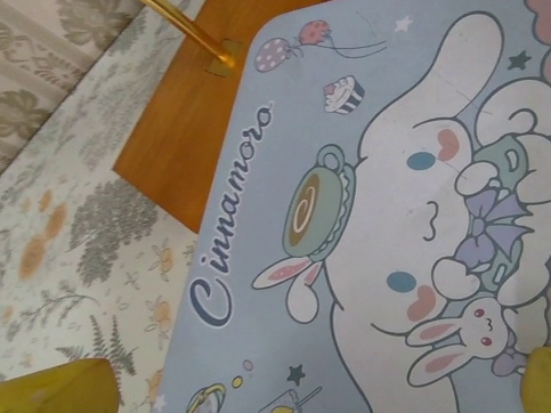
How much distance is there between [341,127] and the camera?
143 millimetres

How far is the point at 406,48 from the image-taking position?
0.136 meters

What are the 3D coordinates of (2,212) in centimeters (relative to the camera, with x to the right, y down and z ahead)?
(-28.7, 0.7, 49.1)

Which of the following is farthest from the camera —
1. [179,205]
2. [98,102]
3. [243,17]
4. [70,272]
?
[98,102]

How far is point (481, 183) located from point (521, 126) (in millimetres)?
17

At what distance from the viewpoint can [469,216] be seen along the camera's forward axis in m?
0.109

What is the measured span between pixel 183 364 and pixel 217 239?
0.145 feet

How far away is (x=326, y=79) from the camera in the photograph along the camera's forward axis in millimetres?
154

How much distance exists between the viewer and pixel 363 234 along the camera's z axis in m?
0.126

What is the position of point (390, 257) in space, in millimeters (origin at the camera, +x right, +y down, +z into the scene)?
(31, 14, 118)

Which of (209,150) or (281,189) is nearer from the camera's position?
(281,189)

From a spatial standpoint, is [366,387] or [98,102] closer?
[366,387]

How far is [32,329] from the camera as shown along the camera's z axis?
14.83 inches

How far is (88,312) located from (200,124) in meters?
0.162

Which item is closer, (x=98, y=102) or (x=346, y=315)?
(x=346, y=315)

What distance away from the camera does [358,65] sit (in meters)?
0.147

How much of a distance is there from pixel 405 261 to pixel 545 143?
0.148 ft

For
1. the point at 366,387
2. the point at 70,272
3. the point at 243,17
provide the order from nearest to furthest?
the point at 366,387 < the point at 243,17 < the point at 70,272

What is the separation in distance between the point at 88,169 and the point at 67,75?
14.2cm

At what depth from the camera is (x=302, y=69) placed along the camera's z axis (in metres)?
0.165

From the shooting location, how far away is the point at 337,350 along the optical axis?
120 millimetres

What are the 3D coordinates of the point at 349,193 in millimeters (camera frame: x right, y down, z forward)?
(22, -4, 133)

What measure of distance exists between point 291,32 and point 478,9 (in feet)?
0.247
